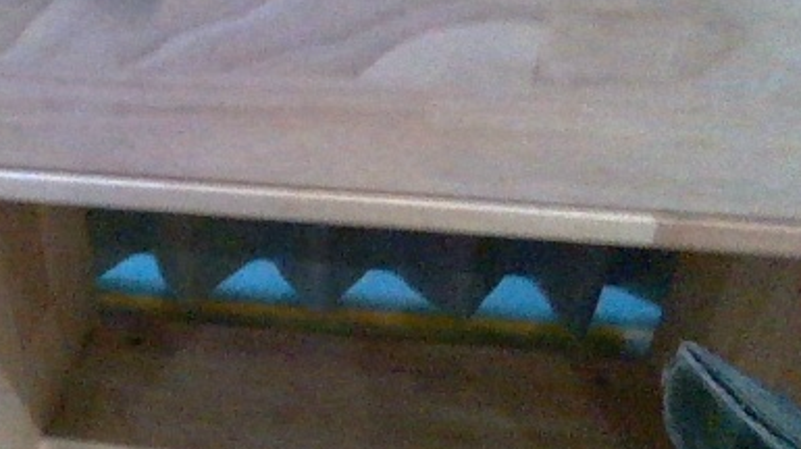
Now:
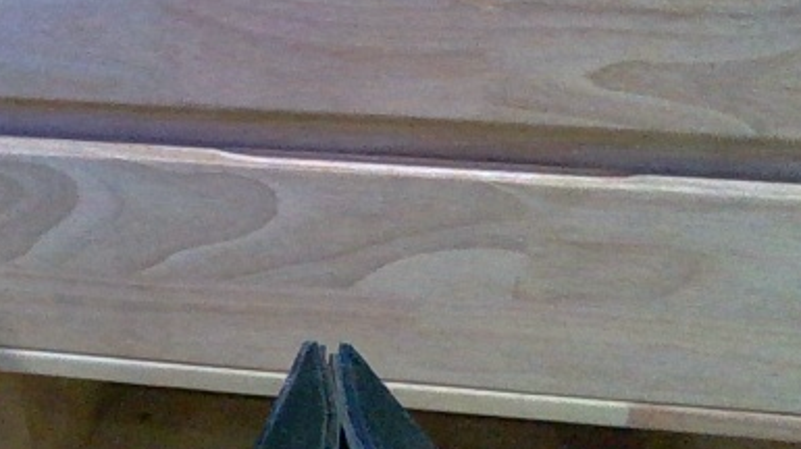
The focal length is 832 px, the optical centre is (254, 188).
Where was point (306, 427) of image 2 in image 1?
on the gripper
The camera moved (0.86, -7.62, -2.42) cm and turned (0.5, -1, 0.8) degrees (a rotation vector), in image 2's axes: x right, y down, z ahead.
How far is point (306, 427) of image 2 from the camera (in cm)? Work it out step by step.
Match in image 1: it moves with the camera, so can't triangulate
Depth ≈ 8.1 cm
